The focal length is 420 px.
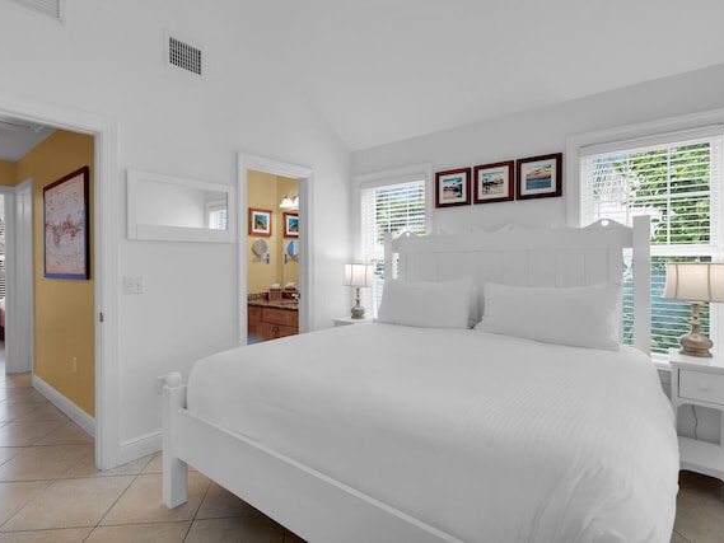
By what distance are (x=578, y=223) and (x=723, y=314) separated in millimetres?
978

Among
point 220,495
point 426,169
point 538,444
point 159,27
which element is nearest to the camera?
point 538,444

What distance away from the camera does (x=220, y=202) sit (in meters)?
3.11

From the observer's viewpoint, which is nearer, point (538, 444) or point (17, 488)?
point (538, 444)

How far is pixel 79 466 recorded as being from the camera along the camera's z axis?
2508 millimetres

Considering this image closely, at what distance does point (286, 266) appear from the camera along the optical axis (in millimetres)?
5752

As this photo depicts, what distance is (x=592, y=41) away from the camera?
106 inches

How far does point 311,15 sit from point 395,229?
192 cm

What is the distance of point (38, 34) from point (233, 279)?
1824 mm

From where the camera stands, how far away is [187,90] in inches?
115

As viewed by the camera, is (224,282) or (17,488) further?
(224,282)

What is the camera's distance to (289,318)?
4368 millimetres

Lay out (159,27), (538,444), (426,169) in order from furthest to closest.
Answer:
1. (426,169)
2. (159,27)
3. (538,444)

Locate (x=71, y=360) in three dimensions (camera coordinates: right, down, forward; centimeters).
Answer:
(-232, 71, 330)

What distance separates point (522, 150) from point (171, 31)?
267 cm

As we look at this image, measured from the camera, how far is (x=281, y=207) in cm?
570

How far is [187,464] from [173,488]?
4.7 inches

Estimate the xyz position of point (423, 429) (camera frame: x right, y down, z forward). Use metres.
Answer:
(0.18, 0.46, 1.24)

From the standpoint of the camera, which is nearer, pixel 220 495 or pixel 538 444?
pixel 538 444

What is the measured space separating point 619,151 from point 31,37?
357 centimetres

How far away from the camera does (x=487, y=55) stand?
301 cm

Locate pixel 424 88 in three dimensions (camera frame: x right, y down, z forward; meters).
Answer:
(0.50, -1.48, 3.43)

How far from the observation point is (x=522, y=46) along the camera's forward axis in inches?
113
